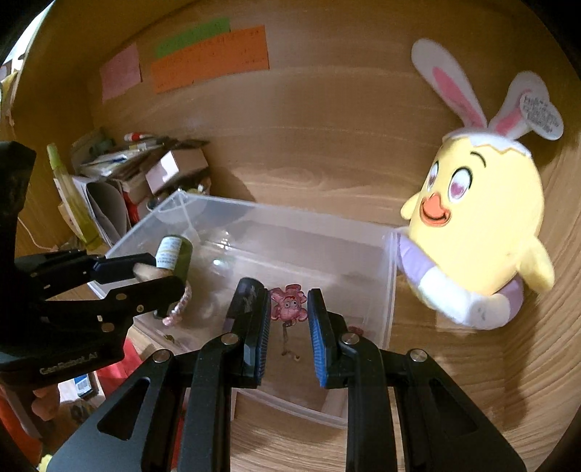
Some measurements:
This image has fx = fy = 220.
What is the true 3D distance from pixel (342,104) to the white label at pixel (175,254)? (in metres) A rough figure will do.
0.25 m
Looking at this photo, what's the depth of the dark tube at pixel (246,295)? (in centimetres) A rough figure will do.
19 cm
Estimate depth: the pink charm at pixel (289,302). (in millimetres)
121 mm
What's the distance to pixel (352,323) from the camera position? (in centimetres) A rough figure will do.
20 cm
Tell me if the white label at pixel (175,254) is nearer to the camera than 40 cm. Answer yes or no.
yes
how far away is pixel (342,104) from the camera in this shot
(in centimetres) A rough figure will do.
22 cm
